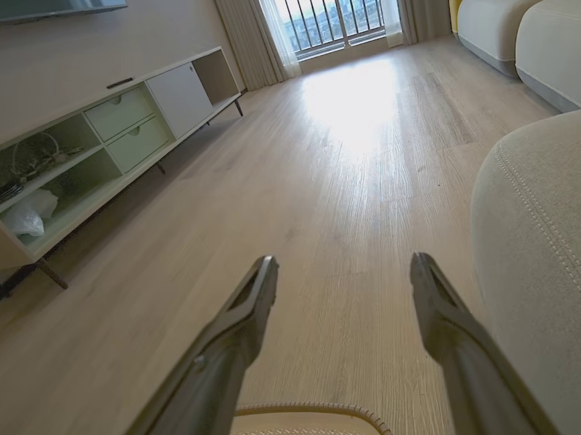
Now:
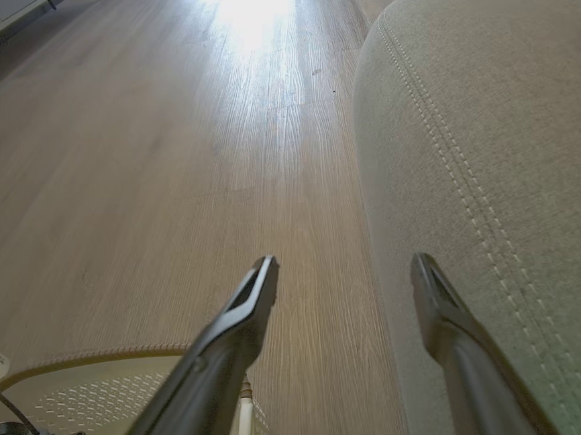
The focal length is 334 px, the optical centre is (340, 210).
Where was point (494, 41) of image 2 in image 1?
out of view
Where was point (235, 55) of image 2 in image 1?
[350, 158]
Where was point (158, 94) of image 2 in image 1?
[290, 191]
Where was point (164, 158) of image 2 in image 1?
[298, 245]
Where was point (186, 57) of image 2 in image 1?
[310, 160]
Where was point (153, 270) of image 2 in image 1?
[295, 342]
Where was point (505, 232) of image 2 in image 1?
out of view
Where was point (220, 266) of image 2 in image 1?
[350, 343]
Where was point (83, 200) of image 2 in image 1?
[237, 278]
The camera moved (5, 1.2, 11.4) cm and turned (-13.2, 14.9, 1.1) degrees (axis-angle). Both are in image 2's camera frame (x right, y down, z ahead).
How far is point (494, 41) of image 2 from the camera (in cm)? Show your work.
In image 1: out of view, so can't triangulate
Depth by eye ≈ 23.7 cm
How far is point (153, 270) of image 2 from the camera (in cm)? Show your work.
In image 1: (295, 342)
Lens distortion: small
With the camera's turn undone = (295, 342) rotated by (13.2, -14.9, -1.1) degrees = (209, 266)
Disparity in x = 209 − 153 = 56 px
Pixels from centre = 209 − 340 = -131 px
Depth = (focal length × move right − pixels from centre × move ahead) ÷ disparity = (334 × 5 − (-131) × 11.4) ÷ 56 = (1670 − (-1493.4)) ÷ 56 = 3163.4 ÷ 56 = 56.5 cm
